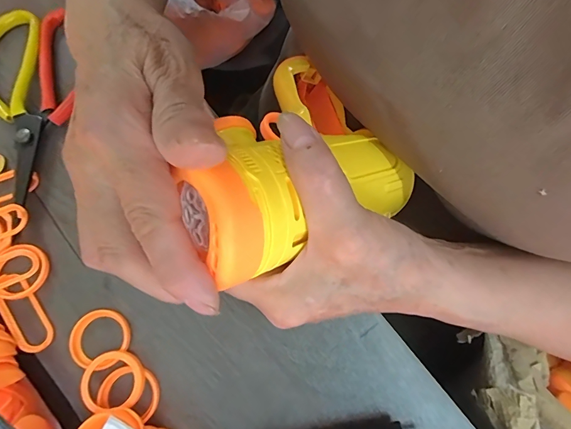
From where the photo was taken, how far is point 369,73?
0.17 metres

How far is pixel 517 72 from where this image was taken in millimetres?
133

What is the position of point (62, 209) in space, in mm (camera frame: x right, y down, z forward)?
(-154, -4, 263)

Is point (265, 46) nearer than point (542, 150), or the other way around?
point (542, 150)

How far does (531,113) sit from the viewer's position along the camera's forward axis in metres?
0.13

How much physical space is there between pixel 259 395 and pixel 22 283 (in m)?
0.17

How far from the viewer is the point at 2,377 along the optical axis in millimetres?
208

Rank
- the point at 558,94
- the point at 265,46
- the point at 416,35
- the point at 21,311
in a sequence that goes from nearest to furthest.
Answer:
1. the point at 558,94
2. the point at 416,35
3. the point at 21,311
4. the point at 265,46

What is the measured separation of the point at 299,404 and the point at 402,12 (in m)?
0.21

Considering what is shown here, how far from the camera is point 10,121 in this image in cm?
27.1

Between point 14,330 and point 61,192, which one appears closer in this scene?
point 14,330

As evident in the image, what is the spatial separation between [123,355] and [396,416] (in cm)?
17.1

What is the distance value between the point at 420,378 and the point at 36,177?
0.29 m

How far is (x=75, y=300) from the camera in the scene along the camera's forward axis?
0.797ft

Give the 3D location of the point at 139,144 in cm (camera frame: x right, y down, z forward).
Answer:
(-5.1, -2.4, 13.1)

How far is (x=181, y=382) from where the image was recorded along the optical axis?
22.9 centimetres

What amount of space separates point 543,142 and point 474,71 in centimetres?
3.8

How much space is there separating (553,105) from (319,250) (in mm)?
103

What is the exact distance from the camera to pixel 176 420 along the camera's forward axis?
224mm

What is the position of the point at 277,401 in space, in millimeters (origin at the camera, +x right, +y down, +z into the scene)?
(-4, 113, 222)

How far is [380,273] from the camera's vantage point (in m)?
0.15

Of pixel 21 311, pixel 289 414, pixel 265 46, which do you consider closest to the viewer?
pixel 289 414

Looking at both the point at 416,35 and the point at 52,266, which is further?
the point at 52,266
